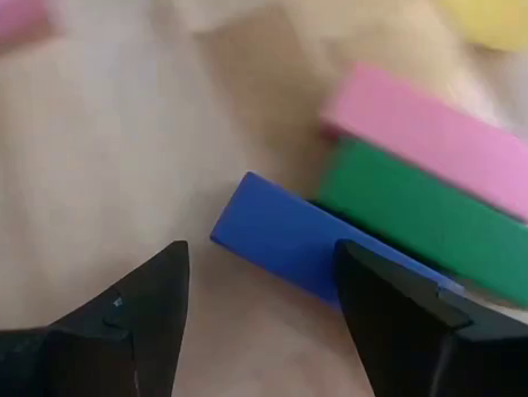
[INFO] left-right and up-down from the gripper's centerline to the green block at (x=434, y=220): 4.2 cm to the right / 1.5 cm up
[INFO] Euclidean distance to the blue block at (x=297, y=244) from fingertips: 1.3 cm
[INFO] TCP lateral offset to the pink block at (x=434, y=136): 4.5 cm to the right
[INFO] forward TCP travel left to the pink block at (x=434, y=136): 0.5 cm
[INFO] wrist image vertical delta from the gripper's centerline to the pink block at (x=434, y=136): 3.5 cm up
